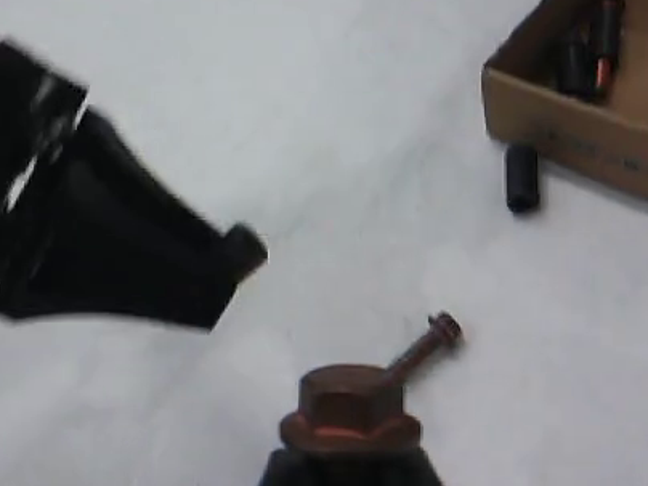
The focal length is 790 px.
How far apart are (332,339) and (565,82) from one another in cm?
20.0

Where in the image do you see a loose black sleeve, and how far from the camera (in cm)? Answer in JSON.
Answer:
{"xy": [520, 175], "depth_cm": 42.0}

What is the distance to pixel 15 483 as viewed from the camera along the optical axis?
16.20 inches

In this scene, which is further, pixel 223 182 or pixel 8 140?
pixel 223 182

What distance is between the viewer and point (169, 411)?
1.355 feet

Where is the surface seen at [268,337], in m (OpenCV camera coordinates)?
(-0.030, 0.051, 0.423)

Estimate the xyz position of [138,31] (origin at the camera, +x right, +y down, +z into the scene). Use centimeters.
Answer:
(-13.6, -15.5, 58.5)

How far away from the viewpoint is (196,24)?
574 millimetres

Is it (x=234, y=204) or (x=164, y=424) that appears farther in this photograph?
(x=234, y=204)

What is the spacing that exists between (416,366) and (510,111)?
0.494 feet

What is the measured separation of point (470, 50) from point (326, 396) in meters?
0.434

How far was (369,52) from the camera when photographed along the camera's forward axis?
1.708ft

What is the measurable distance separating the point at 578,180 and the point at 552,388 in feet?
0.406

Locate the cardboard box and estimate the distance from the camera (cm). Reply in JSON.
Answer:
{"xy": [623, 169], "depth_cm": 40.6}

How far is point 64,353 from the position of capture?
0.448 m

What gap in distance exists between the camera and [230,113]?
52.0 centimetres

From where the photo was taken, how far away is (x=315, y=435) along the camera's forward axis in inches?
4.07

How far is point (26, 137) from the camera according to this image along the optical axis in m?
0.249

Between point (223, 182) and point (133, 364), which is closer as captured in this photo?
point (133, 364)
